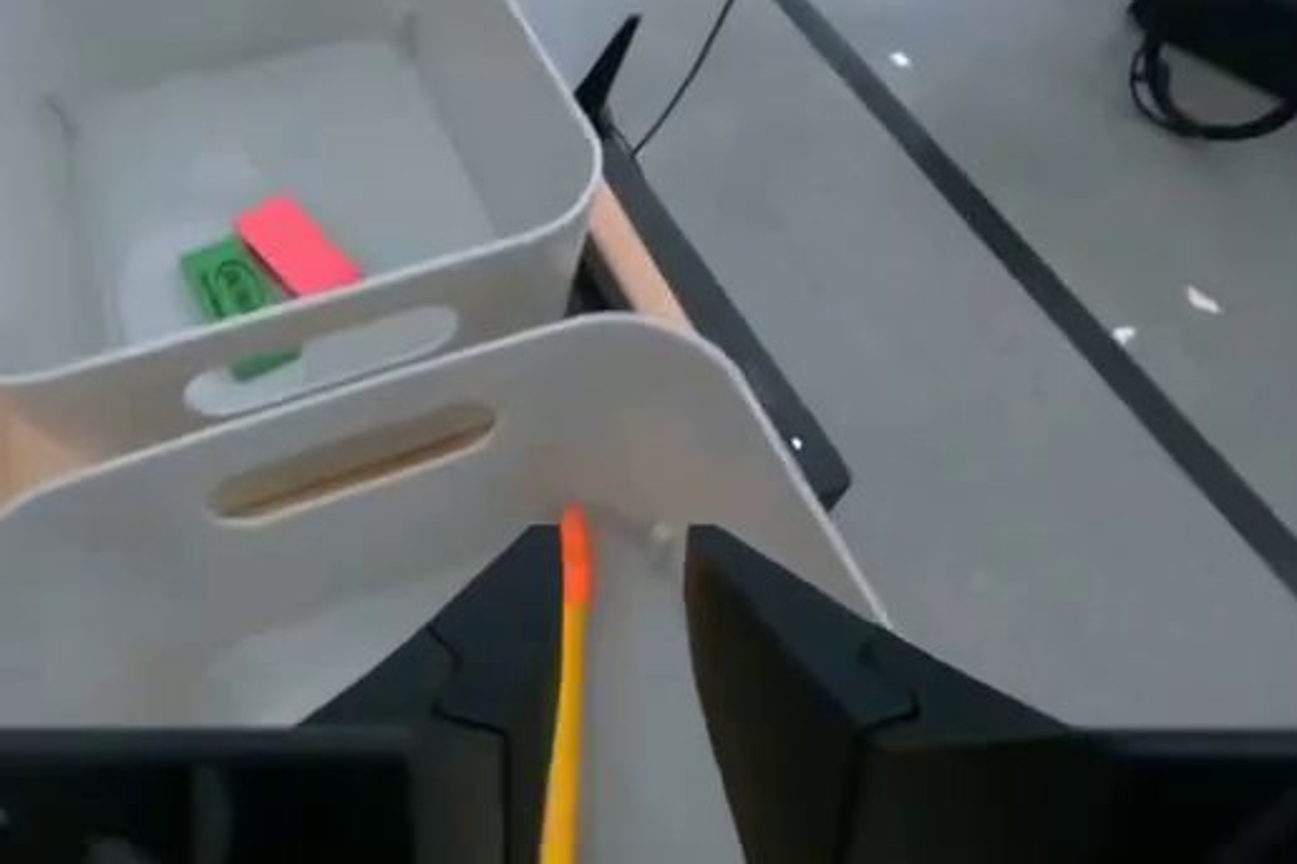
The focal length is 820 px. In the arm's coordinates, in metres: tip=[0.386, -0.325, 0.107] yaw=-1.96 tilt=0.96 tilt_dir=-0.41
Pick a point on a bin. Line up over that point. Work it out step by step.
Bin: at (202, 84)
Going straight down, the gripper lands at: (589, 733)
Gap right in the image ~ -0.141 m
Gap up in the image ~ 0.224 m
Image right, in the arm's axes = (cos(yaw), sin(yaw)) = (cos(-1.96), sin(-1.96)) = (-0.379, -0.925)
Image up, in the arm's axes = (-sin(yaw), cos(yaw)) = (0.925, -0.379)
Move = gap right * image right + gap up * image up = -0.141 * (-0.379, -0.925) + 0.224 * (0.925, -0.379) = (0.261, 0.046) m
New position = tip + move = (0.386, -0.325) + (0.261, 0.046) = (0.647, -0.279) m
Distance to move = sqrt(0.261**2 + 0.046**2) = 0.265 m
Lined up before moving (within 0.02 m)? 0.265 >= 0.02, so no
